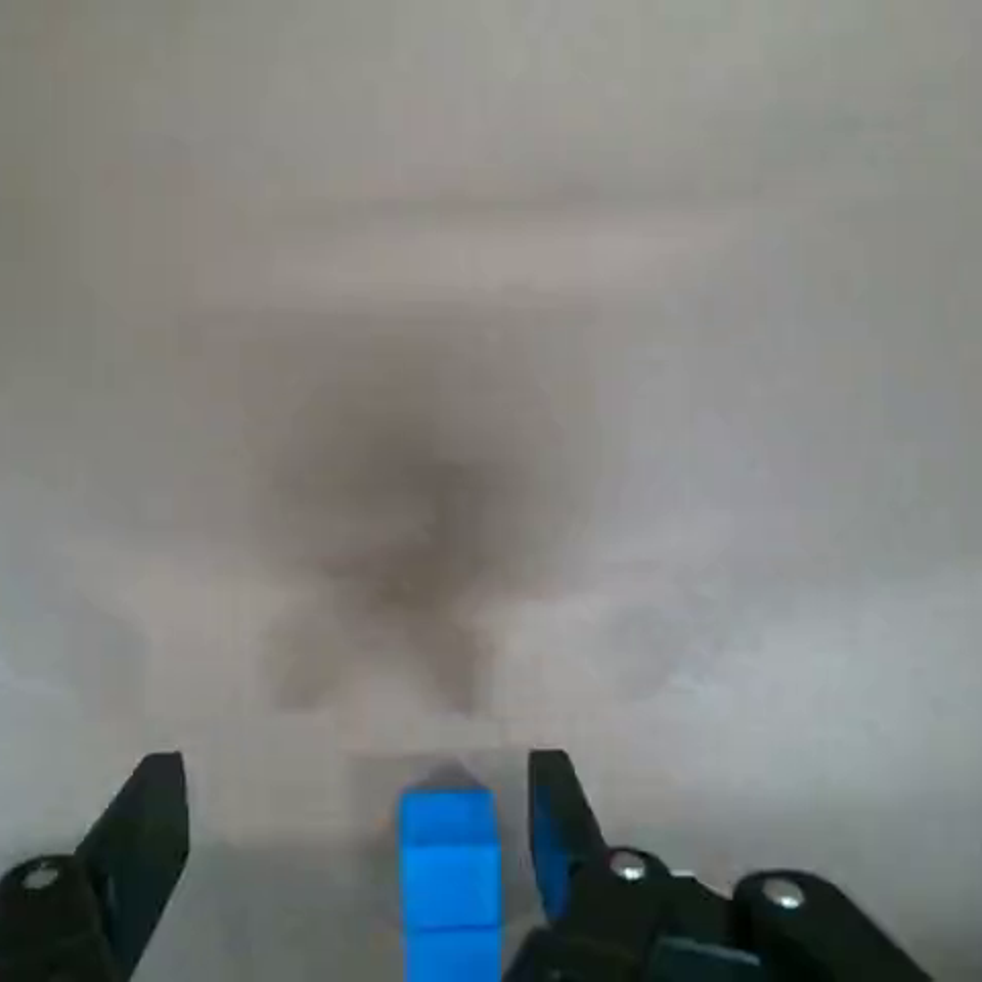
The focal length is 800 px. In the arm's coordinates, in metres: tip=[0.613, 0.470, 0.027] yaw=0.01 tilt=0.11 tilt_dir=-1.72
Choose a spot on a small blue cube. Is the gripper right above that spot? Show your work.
Small blue cube: at (451, 878)
Spot straight below the gripper: (368, 723)
Offset right in the picture ≈ 0.018 m
Offset up in the picture ≈ -0.022 m
Picture right, in the arm's axes = (cos(yaw), sin(yaw)) = (cos(0.01), sin(0.01)) = (1.000, 0.010)
Picture up, in the arm's axes = (-sin(yaw), cos(yaw)) = (-0.010, 1.000)
Move = offset right · picture right + offset up · picture up = 0.018 · (1.000, 0.010) + (-0.022) · (-0.010, 1.000) = (0.018, -0.022) m
New position = tip + move = (0.613, 0.470) + (0.018, -0.022) = (0.631, 0.448) m
Distance to move = √(0.018² + (-0.022)²) = 0.028 m
Lined up (within 0.02 m)? 0.028 ≥ 0.02, so no
